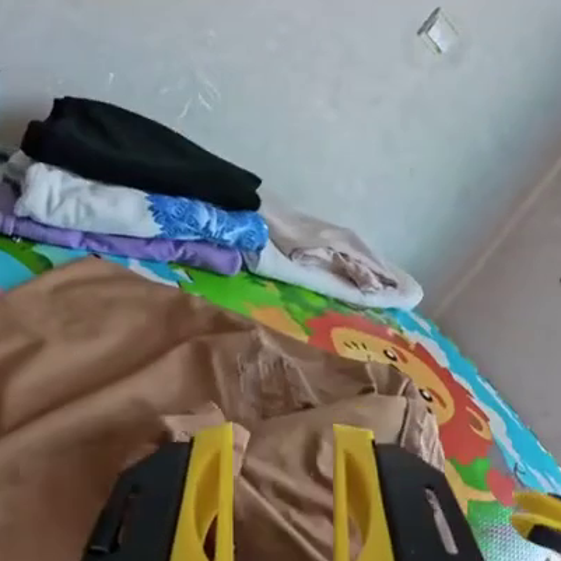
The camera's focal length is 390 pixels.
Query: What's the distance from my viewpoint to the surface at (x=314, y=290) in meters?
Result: Roughly 0.866 meters.
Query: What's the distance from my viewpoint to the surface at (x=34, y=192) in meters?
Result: Roughly 0.497 meters.
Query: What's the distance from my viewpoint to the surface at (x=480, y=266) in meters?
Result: Roughly 1.886 meters.
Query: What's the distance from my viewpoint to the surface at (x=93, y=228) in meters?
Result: Roughly 0.565 meters.
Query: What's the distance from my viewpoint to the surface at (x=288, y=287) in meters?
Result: Roughly 0.831 meters.
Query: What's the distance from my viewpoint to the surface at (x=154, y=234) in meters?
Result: Roughly 0.609 meters.
